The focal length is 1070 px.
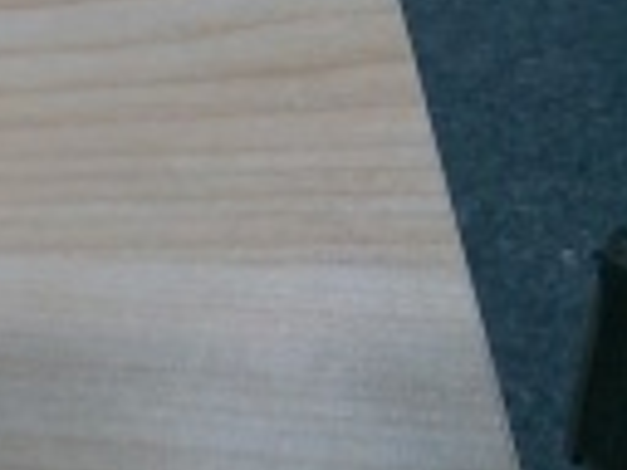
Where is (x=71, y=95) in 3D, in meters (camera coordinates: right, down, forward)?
(-0.035, -0.020, 0.149)

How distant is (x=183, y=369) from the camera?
128 mm

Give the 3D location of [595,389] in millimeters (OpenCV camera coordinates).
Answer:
(23, 13, 99)

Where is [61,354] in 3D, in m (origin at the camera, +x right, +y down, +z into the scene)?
(-0.030, 0.014, 0.125)

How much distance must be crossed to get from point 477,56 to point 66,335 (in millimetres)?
1066

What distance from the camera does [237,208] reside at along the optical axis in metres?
0.145

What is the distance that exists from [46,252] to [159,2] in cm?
5.1

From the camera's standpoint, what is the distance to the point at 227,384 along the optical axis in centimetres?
12.9

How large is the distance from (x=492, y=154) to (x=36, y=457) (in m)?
0.988

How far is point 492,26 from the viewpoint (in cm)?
119.0

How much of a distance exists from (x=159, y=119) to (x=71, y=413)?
48mm

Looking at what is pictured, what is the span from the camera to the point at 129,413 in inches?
4.85

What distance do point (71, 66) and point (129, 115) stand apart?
0.040 ft

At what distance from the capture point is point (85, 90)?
150 millimetres

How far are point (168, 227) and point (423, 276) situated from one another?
0.034 meters

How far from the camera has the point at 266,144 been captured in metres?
0.153

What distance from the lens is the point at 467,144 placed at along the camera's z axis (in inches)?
42.57

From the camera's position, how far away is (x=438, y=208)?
6.06 inches
